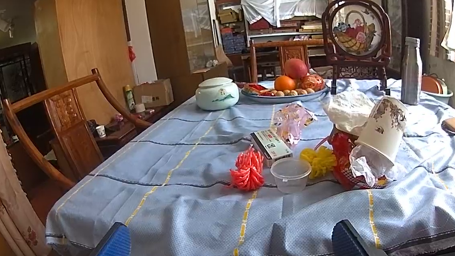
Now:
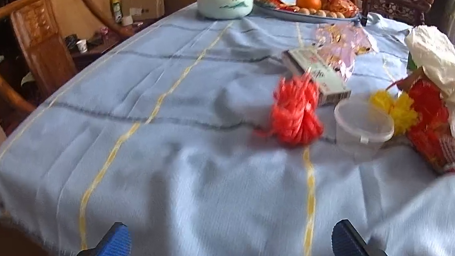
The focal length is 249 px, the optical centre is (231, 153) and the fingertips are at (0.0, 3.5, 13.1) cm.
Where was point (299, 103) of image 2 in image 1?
[246, 166]
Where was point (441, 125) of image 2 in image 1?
[344, 161]
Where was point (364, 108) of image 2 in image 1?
[295, 162]
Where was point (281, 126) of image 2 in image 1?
[235, 180]
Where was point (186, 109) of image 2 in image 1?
[186, 178]
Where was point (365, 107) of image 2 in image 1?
[296, 161]
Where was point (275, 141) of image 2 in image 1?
[237, 189]
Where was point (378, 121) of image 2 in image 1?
[301, 168]
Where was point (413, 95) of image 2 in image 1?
[334, 145]
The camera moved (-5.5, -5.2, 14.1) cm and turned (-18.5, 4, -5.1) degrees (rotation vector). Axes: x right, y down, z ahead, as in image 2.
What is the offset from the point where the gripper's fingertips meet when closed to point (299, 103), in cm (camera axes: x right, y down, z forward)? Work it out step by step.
Match in image 1: (246, 166)
Lens distortion: small
Without the rotation = (246, 166) rotated by (18.5, -4, 5.1) degrees = (231, 85)
Parallax in x = 231 - 299 = -68 px
Pixels from centre = 231 - 231 = 0 px
Depth = (focal length * move right - pixels from centre * move ahead) / parallax = (249 * (-5.5) - 0 * 14.1) / (-68) = (-1369.5 - 0) / (-68) = -1369.5 / (-68) = 20.1 cm
Right of the camera ≈ 5.7 cm
Down from the camera ≈ -4.2 cm
From the fingertips = (right, down, depth) - fingertips = (5.7, -4.2, 20.1) - (0.0, 3.5, 13.1) = (5.7, -7.7, 7.0) cm
Would closing now pinch that exact spot? no
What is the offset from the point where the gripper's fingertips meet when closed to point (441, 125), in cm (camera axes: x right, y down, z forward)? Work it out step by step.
Match in image 1: (344, 161)
Lens distortion: too large to triangulate
Estimated depth ≈ 16.7 cm
Right of the camera ≈ 19.3 cm
Down from the camera ≈ -2.6 cm
From the fingertips = (right, down, depth) - fingertips = (19.3, -2.6, 16.7) - (0.0, 3.5, 13.1) = (19.3, -6.1, 3.6) cm
Would closing now pinch that exact spot? no
